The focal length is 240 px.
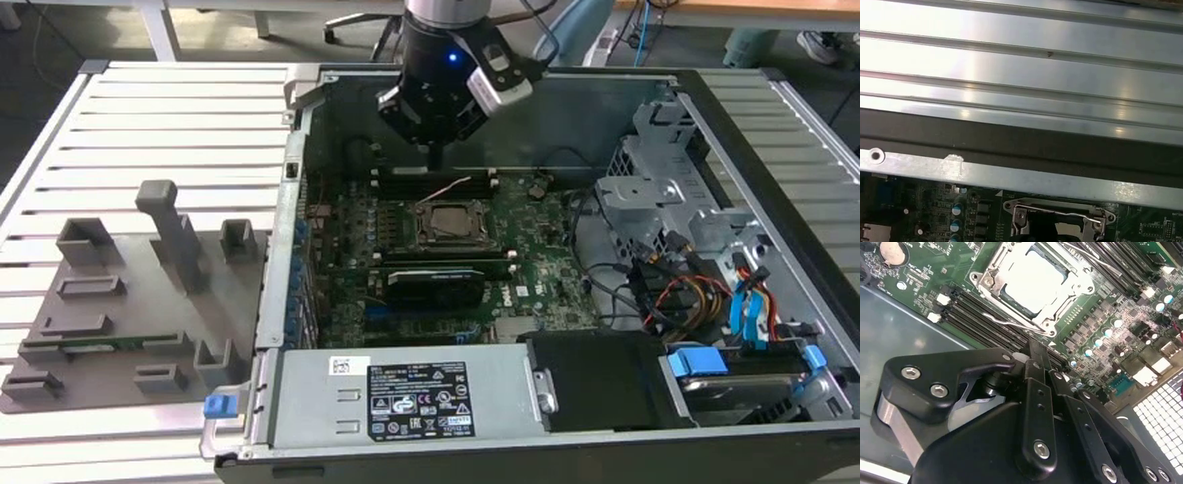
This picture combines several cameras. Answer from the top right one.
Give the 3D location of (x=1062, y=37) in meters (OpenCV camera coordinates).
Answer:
(0.041, -0.084, 0.245)

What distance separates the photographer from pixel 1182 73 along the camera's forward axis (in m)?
0.240

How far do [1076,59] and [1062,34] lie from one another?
2.8 centimetres

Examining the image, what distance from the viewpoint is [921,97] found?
24.6cm

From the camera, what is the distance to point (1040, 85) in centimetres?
24.5

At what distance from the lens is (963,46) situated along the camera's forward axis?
24.8cm

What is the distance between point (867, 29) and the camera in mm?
240

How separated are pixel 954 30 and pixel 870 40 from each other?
0.081 m

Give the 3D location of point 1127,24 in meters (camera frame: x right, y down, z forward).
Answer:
(0.107, -0.097, 0.243)

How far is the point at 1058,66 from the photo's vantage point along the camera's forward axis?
245mm

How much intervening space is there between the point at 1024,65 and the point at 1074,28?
0.209ft

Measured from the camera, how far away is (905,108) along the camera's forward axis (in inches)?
9.54

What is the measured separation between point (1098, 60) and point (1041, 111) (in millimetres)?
77

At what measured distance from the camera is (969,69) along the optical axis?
24.5cm

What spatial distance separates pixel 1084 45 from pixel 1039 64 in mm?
50

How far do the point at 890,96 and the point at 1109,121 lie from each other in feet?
0.727

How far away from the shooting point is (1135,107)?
24.0 cm

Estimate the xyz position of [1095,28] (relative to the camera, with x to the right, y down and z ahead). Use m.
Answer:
(0.075, -0.093, 0.244)
